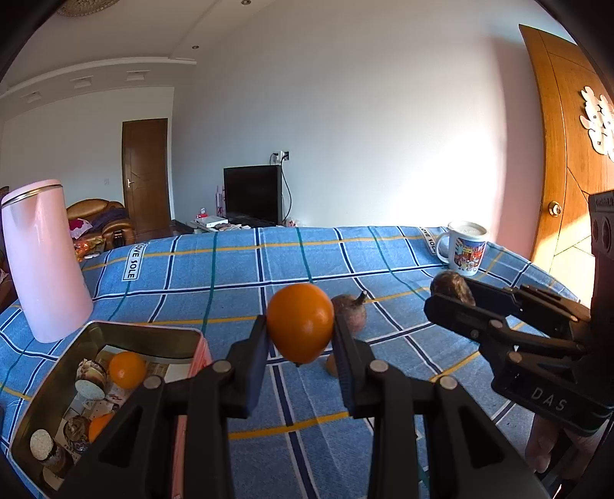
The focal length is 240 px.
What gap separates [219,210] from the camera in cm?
237.0

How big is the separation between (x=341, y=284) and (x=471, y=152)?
41.69 inches

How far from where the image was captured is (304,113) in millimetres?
1439

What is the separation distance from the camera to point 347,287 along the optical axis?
36.3cm

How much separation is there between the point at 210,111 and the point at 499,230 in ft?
10.00

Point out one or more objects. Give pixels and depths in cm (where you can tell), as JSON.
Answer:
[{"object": "open tin box", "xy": [188, 338], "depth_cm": 19.1}, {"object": "printed white mug", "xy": [466, 248], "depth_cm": 38.3}, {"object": "stem", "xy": [362, 297], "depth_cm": 24.0}, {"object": "wooden door", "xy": [568, 154]}, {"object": "tall pink kettle", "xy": [42, 261]}]

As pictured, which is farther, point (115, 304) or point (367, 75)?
point (367, 75)

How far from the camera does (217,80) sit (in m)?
2.04

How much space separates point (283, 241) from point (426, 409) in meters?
0.38

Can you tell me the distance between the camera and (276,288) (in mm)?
355

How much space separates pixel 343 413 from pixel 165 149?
4.70 metres

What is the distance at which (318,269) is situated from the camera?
1.301 ft

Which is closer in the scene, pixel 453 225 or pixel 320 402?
pixel 320 402

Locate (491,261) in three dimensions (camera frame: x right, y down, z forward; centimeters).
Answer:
(43.0, -0.2, 40.0)

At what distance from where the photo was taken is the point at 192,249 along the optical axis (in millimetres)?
382

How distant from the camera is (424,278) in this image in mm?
393

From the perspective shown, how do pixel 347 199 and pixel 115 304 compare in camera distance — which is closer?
pixel 115 304

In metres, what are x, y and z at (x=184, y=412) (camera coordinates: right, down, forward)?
(-0.040, 0.052, 0.062)
